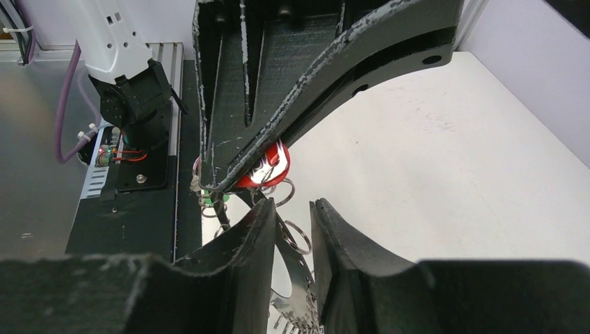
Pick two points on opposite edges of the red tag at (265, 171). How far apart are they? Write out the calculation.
True span ~ 1.2 cm
Edges: (258, 164), (278, 183)
Apparent span = sqrt((278 - 258)**2 + (183 - 164)**2) = 28 px
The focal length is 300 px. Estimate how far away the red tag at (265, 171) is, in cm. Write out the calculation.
Depth = focal length * true span / apparent span = 300 * 1.2 / 28 = 12.9 cm
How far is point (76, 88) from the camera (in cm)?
56.2
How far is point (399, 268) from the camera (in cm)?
6.6
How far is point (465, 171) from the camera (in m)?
0.53
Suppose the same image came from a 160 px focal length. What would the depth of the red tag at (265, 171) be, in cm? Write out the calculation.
Depth = focal length * true span / apparent span = 160 * 1.2 / 28 = 6.9 cm
